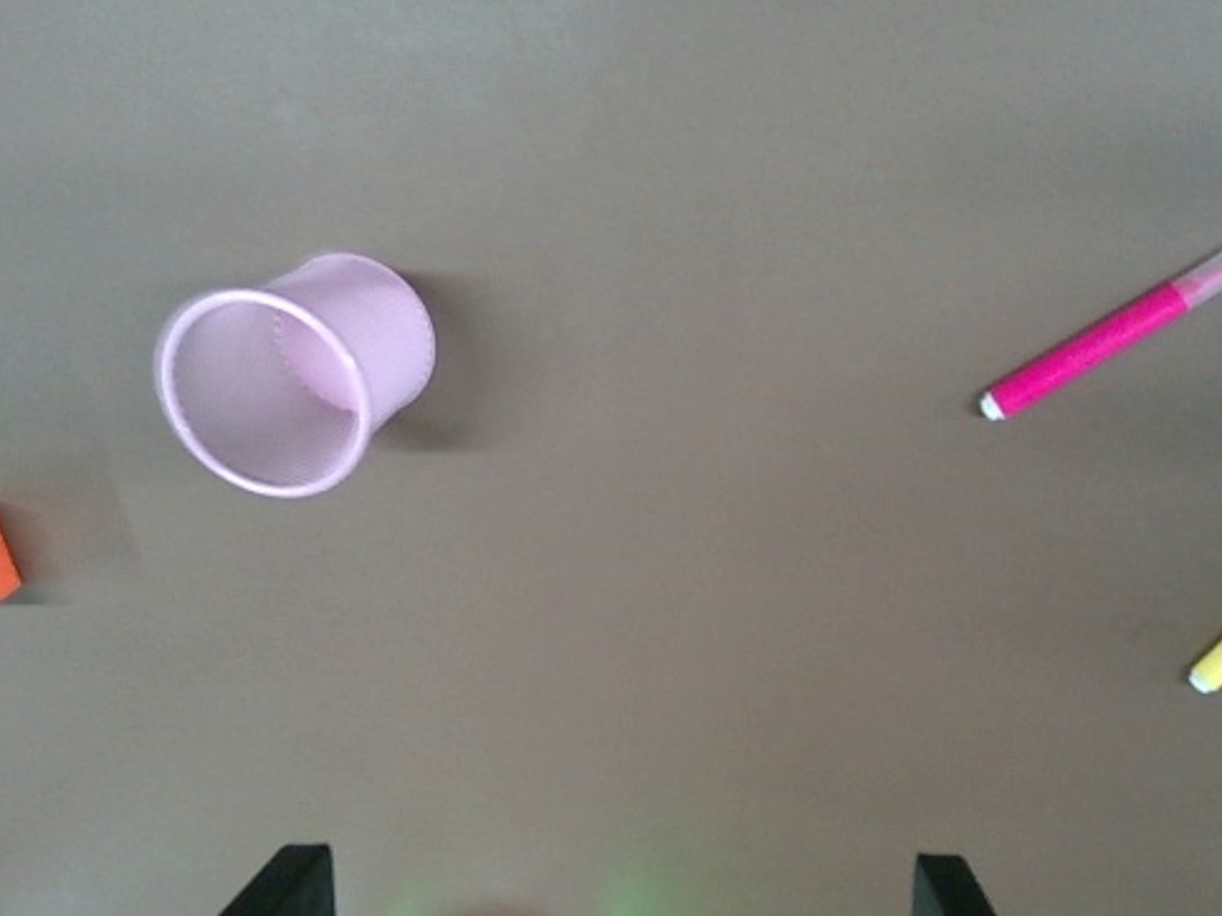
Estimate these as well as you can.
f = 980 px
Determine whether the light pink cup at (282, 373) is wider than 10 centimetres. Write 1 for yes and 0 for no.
0
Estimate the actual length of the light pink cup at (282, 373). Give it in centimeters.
around 12.4 centimetres
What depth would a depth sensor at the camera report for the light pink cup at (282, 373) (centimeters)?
Approximately 48.8 centimetres.
